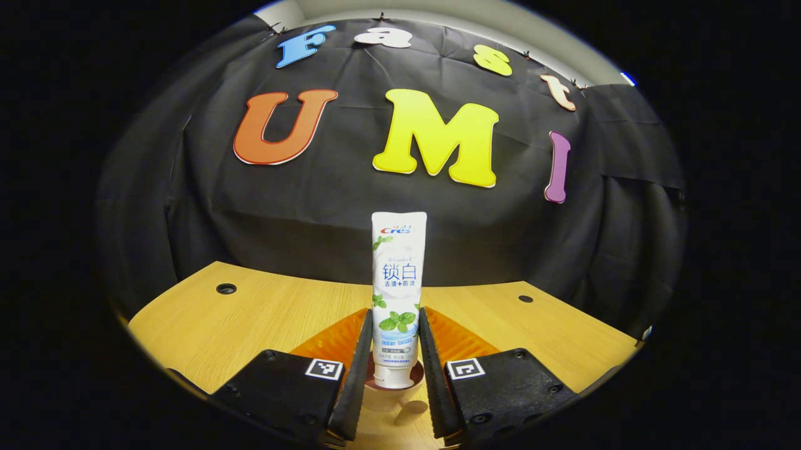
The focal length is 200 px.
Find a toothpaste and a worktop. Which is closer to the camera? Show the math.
Toothpaste: at (397, 294), depth ≈ 11.2 cm
Worktop: at (263, 312), depth ≈ 28.7 cm
Comparison: 11.2 < 28.7
Closer to the camera: toothpaste
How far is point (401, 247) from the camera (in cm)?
11.6
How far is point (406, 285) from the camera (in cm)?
11.3
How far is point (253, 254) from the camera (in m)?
0.439
